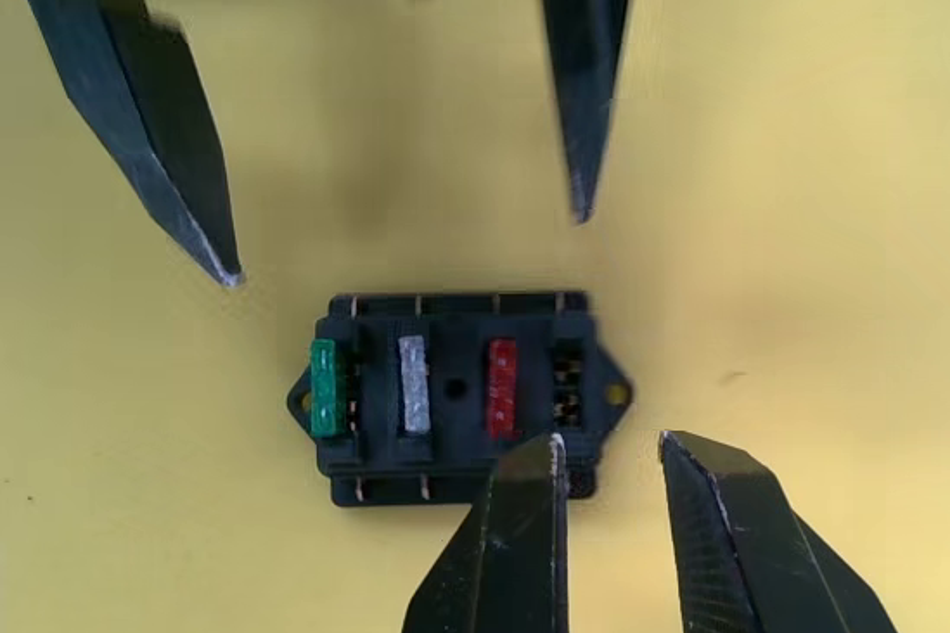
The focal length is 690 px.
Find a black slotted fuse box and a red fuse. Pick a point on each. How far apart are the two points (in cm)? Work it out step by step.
Black slotted fuse box: pixel (421, 386), depth ~ 14.6 cm
Red fuse: pixel (502, 350), depth ~ 14.8 cm
Offset across the image ~ 1.9 cm
Depth offset = 14.8 - 14.6 = 0.2 cm
Total distance = sqrt(offset across the image**2 + depth offset**2) = sqrt(1.9**2 + 0.2**2) = 1.9 cm
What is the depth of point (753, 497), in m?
0.07
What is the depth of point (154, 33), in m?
0.12
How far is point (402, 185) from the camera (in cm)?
17.3
